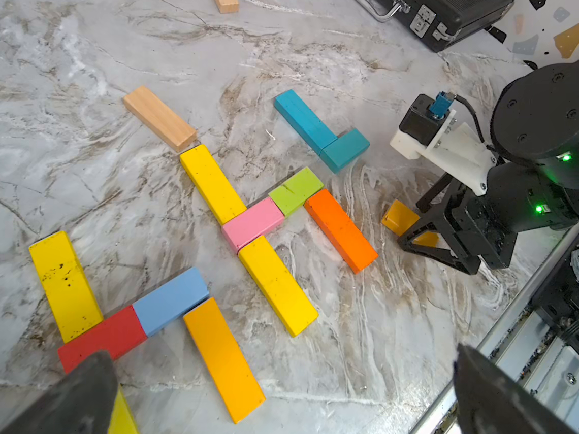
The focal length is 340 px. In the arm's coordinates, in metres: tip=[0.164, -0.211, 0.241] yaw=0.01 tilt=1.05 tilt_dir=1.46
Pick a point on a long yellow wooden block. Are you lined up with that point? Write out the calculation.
Long yellow wooden block: pixel (65, 278)
Spot straight below the gripper: (228, 394)
Gap right in the image ≈ -0.145 m
Gap up in the image ≈ 0.078 m
Image right, in the arm's axes = (cos(yaw), sin(yaw)) = (cos(0.01), sin(0.01)) = (1.000, 0.010)
Image up, in the arm's axes = (-sin(yaw), cos(yaw)) = (-0.010, 1.000)
Move = gap right * image right + gap up * image up = -0.145 * (1.000, 0.010) + 0.078 * (-0.010, 1.000) = (-0.146, 0.077) m
Target = tip + move = (0.164, -0.211) + (-0.146, 0.077) = (0.018, -0.134) m
Length of the move = sqrt((-0.146)^2 + 0.077^2) = 0.165 m
Lined up (within 0.02 m)? 0.165 >= 0.02, so no
